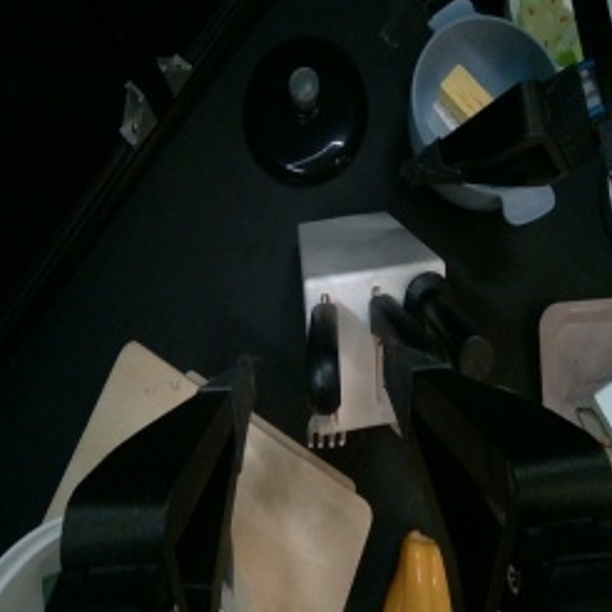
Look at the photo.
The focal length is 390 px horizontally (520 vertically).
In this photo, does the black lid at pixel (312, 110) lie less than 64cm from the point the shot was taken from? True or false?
true
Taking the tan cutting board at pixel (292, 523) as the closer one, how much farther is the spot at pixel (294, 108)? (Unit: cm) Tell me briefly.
Looks like 15.8cm.
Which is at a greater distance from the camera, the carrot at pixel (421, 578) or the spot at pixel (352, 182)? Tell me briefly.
The spot at pixel (352, 182) is farther.
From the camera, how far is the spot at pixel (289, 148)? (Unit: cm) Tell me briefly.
Its depth is about 34.5cm.
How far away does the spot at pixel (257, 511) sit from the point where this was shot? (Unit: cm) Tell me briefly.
Depth: 19.4cm.
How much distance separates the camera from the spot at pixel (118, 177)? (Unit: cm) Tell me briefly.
Maybe 34.2cm.
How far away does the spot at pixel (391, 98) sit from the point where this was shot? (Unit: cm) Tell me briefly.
36.0cm, roughly.
